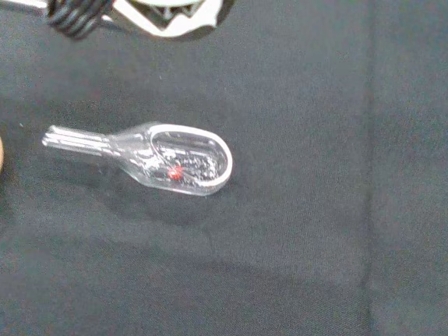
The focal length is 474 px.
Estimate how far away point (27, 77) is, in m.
0.305
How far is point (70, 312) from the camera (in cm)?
23.7
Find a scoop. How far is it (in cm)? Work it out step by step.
Pixel: (175, 158)
Opposite edges: (45, 132), (232, 169)
Span in pixels = √((232 - 45)² + (169 - 132)²) = 191 px
Real span ≈ 10.8 cm
Distance = focal length · real span / span in pixels = 474 · 10.8 / 191 = 26.8 cm
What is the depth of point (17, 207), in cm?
26.2
